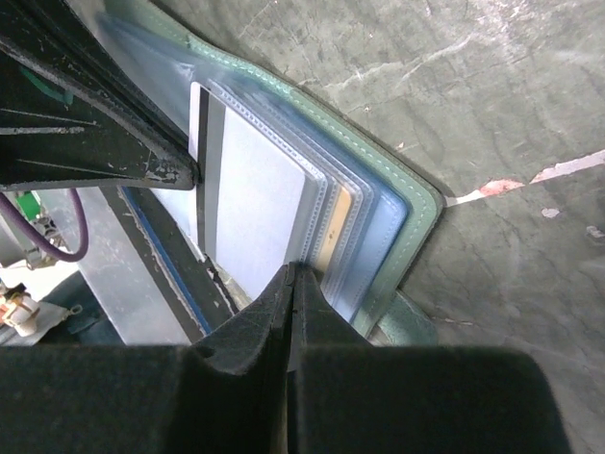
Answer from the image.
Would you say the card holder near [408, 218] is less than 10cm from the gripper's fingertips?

Yes.

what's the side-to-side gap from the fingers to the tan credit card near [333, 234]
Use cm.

1.2cm to the right.

